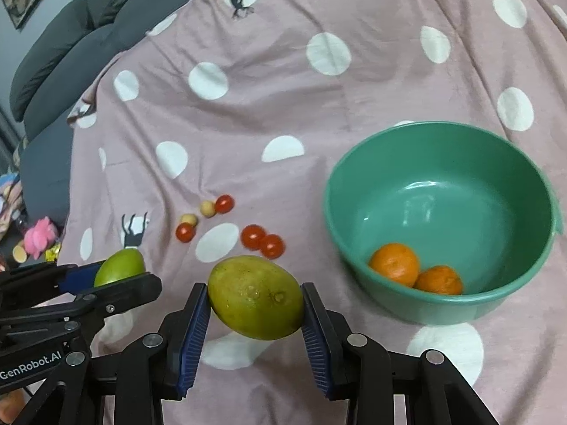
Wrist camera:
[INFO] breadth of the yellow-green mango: 0.04 m
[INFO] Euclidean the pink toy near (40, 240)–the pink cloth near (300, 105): 0.83 m
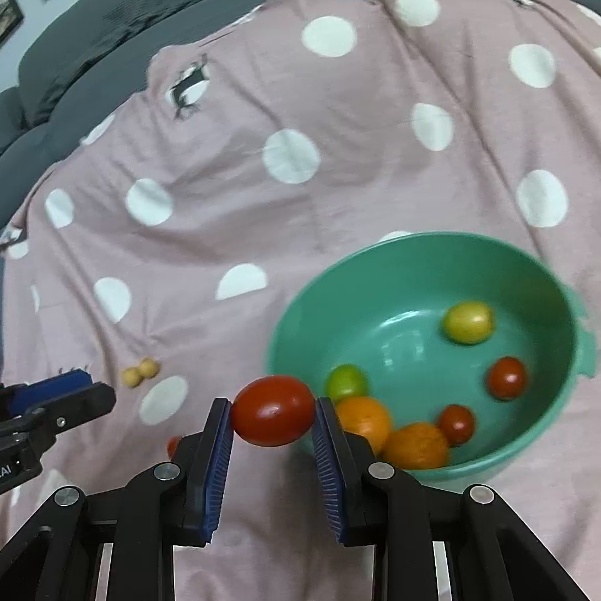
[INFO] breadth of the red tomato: 0.03 m
